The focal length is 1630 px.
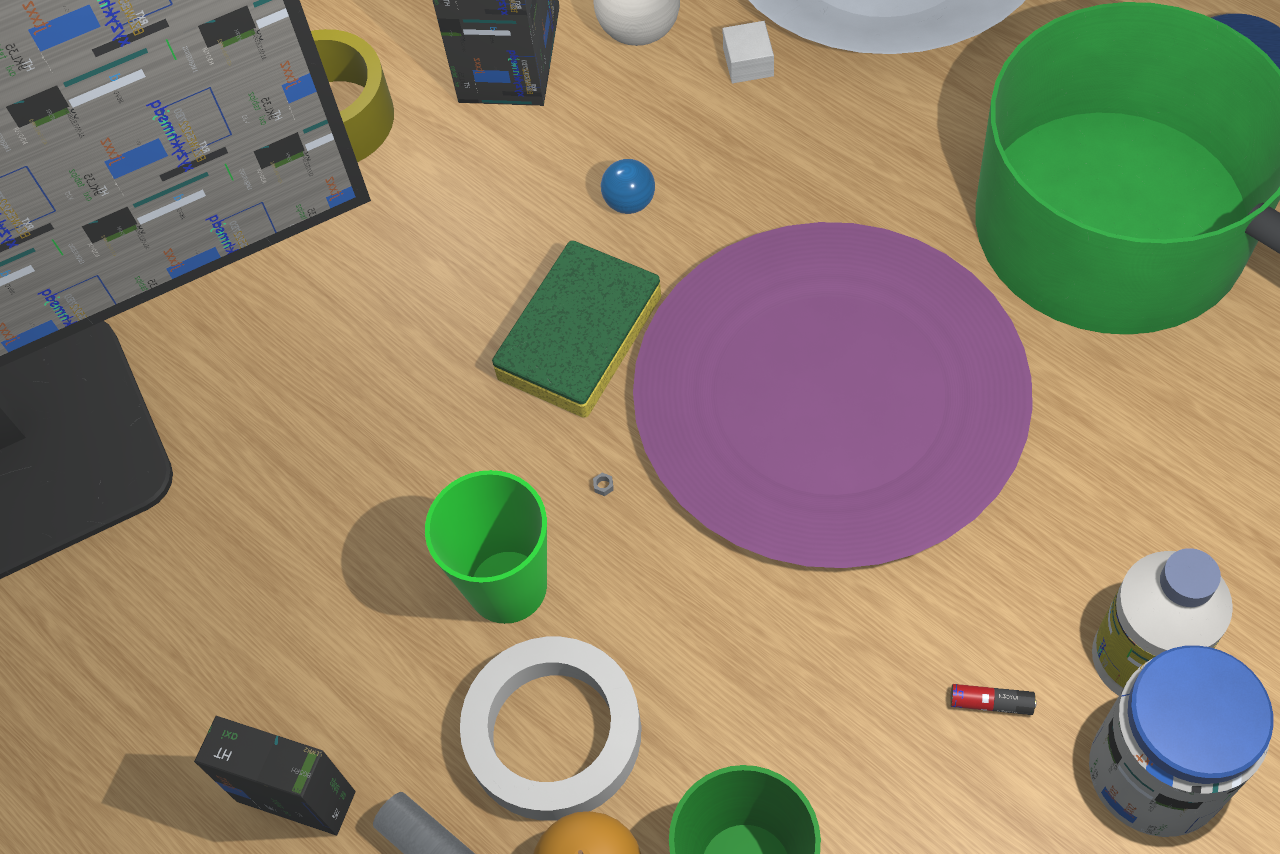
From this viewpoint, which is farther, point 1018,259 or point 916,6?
point 916,6

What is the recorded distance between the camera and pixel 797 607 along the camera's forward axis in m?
1.046

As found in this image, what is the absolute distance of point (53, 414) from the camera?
3.739 ft

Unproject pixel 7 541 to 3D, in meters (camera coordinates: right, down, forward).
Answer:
(-0.426, 0.077, 1.095)

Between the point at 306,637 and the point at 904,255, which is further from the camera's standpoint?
the point at 904,255

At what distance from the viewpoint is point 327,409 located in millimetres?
1139

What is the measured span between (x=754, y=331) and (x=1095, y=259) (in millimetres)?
236

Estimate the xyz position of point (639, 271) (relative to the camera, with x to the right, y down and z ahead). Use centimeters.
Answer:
(0.0, -10.9, 114.5)

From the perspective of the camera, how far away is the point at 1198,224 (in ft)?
3.801

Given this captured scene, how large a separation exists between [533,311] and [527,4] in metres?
0.223

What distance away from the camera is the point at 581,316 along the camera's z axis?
1130 millimetres

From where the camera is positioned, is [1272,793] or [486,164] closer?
[1272,793]

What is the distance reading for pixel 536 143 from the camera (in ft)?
4.059

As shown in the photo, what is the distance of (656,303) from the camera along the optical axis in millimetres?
1158

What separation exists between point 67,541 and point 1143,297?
0.738m

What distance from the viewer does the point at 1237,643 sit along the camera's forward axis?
39.97 inches

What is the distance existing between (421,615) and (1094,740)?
16.88 inches
